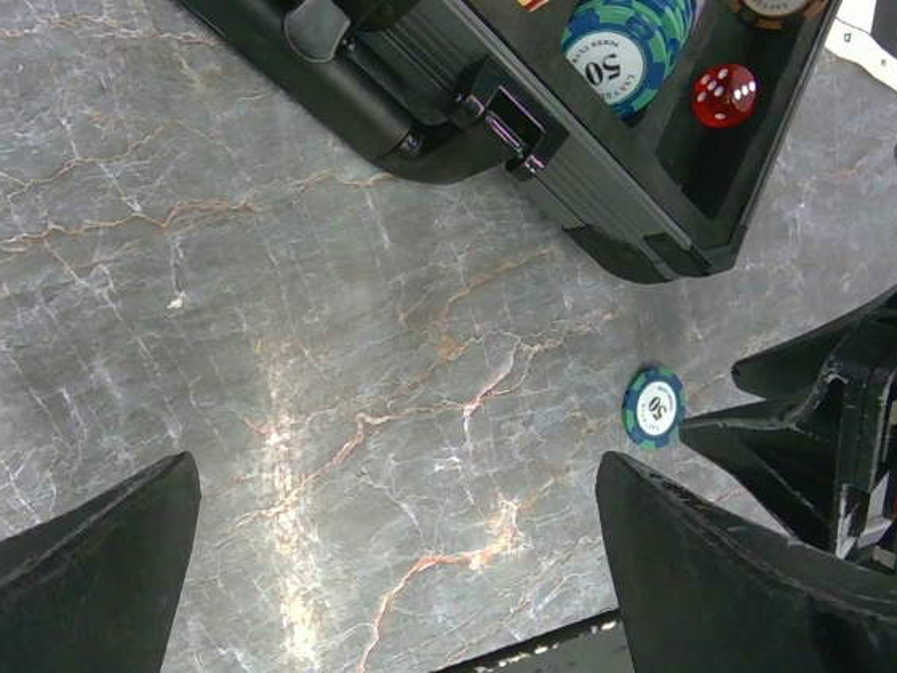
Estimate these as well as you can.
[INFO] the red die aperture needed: 2 centimetres
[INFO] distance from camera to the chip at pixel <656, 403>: 33 centimetres
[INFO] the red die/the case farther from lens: the red die
